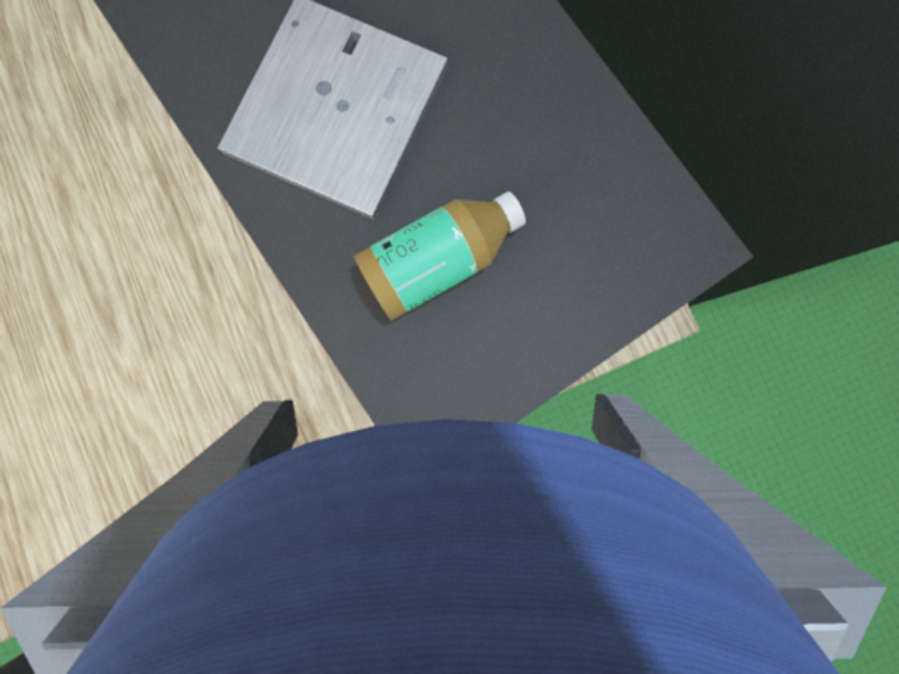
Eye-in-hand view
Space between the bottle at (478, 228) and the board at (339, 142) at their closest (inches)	1.3 inches
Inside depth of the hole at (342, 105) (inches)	0.3 inches
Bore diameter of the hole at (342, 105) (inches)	0.5 inches
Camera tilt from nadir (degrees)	5°
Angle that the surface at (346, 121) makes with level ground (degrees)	0°
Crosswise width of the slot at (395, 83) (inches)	0.4 inches
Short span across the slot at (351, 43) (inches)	0.4 inches
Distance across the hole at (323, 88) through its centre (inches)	0.6 inches
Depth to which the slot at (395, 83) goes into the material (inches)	0.2 inches
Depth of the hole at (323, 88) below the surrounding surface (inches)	0.4 inches
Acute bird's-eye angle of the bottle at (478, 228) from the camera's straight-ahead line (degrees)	63°
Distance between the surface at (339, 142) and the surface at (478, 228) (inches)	6.2 inches
